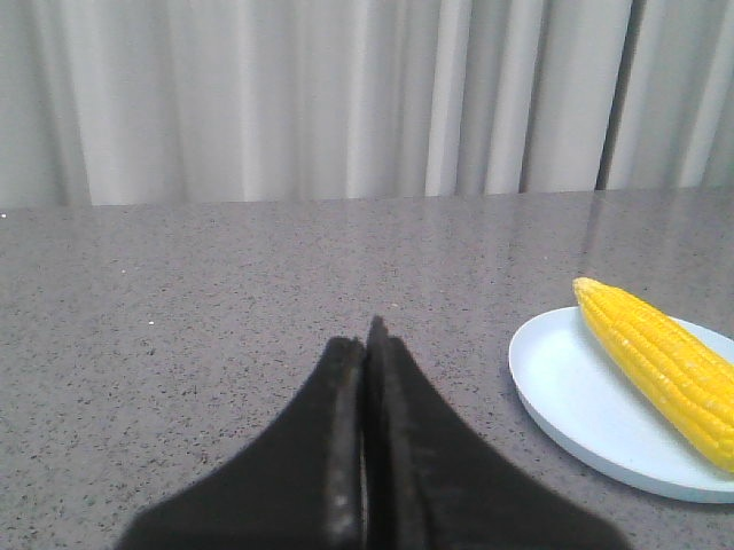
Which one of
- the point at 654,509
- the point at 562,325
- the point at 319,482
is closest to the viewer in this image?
the point at 319,482

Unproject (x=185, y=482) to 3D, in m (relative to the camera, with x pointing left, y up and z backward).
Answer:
(0.099, -0.127, -0.308)

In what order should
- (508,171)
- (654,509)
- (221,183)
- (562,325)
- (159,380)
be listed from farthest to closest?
(508,171), (221,183), (562,325), (159,380), (654,509)

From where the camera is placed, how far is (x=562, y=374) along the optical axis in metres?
0.398

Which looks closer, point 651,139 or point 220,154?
point 220,154

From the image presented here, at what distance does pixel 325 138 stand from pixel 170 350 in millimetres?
383

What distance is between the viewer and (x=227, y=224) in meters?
0.646

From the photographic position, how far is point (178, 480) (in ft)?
1.014

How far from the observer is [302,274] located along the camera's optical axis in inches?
21.08

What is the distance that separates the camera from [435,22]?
68.3 cm

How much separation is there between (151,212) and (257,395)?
378mm

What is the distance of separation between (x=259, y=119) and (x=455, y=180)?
0.894ft

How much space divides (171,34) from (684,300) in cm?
60.8

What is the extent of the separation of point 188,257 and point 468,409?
32.9 centimetres

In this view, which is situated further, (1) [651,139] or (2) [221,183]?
(1) [651,139]

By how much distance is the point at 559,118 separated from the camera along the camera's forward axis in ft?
2.501

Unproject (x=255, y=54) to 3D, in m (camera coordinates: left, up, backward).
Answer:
(0.130, 0.225, -0.650)

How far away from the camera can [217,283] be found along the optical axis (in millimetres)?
514

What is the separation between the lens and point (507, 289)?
1.704ft

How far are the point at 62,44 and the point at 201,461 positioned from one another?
0.524 m

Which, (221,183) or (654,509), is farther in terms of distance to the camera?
(221,183)

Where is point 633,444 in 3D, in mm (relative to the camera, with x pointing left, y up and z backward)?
(-159, -117, -340)

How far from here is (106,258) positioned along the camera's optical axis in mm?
557
